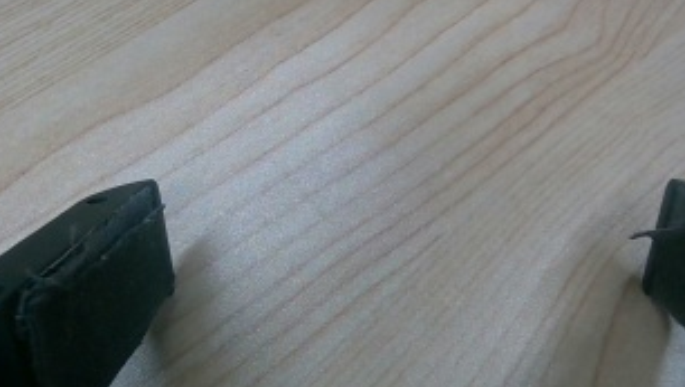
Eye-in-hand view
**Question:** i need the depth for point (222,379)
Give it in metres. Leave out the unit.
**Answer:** 0.095

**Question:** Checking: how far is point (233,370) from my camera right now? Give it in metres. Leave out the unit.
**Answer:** 0.096

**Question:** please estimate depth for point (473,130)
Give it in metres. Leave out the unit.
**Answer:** 0.118

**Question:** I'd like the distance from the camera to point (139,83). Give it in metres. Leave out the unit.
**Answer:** 0.127

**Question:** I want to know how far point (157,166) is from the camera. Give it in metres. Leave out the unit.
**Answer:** 0.116

